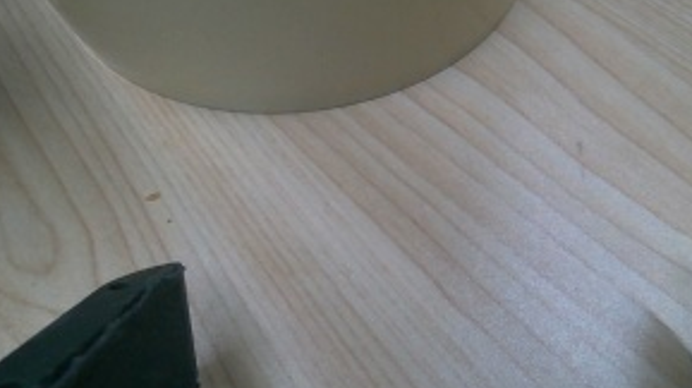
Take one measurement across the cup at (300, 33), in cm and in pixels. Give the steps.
Real span ~ 9.8 cm
Opposite edges: (77, 33), (489, 33)
Span in the image = 489 - 77 = 412 px
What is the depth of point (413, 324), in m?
0.10
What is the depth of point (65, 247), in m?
0.11
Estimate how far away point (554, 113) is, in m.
0.12
